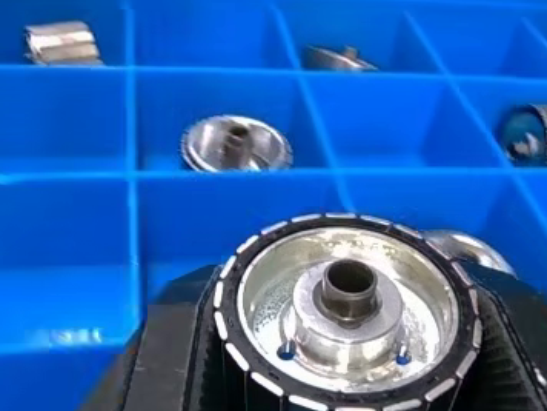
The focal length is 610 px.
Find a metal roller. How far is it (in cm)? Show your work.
Position in the image: (351, 330)
Edge pixels: (226, 370), (480, 333)
Span in pixels = sqrt((480 - 226)^2 + (370 - 333)^2) = 257 px
Physical span: about 3.3 cm
Depth = focal length * physical span / span in pixels = 610 * 3.3 / 257 = 7.8 cm
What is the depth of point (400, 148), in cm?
20.9
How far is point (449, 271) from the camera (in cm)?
8.5
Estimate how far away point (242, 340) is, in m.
0.077
